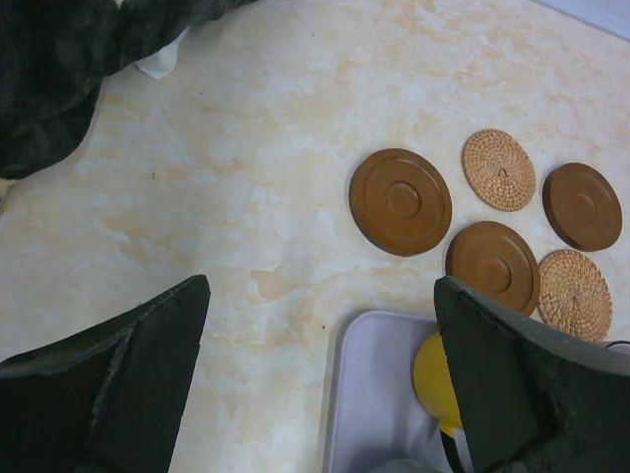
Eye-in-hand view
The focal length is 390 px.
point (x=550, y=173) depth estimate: 46.0 centimetres
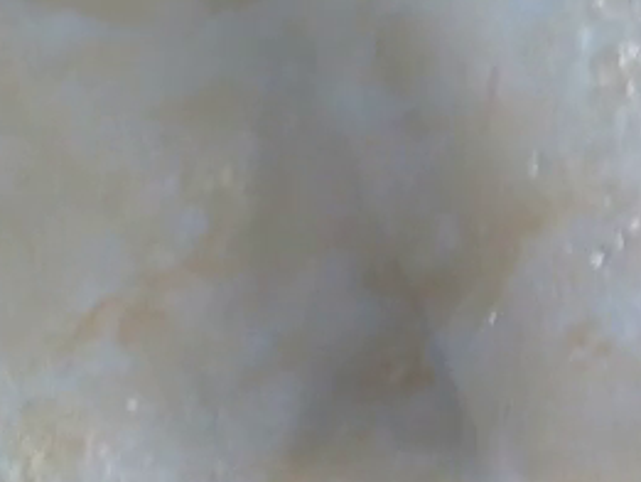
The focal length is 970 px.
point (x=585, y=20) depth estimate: 13.7 centimetres
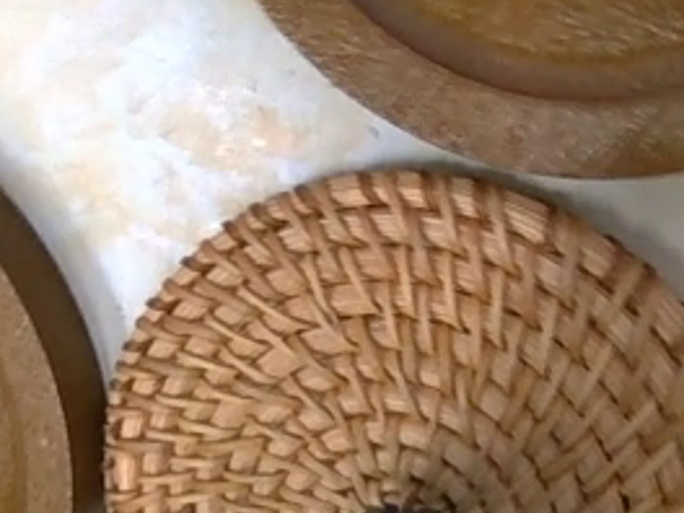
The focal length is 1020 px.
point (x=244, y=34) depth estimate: 15.0 centimetres
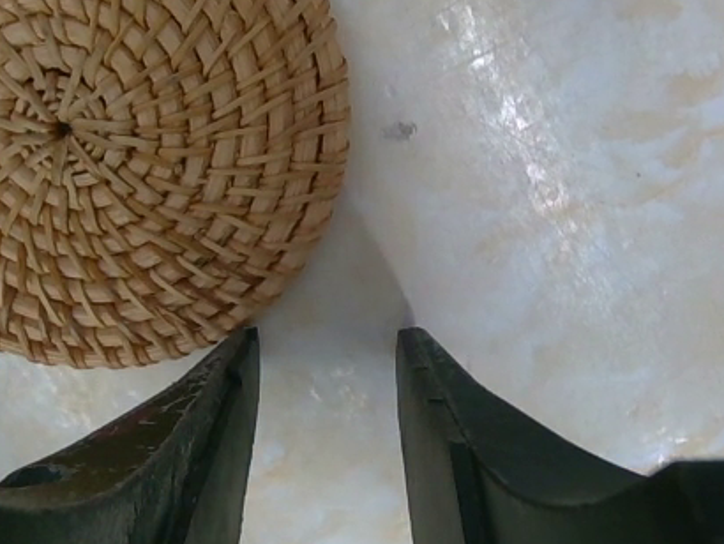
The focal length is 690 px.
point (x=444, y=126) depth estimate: 13.5 centimetres
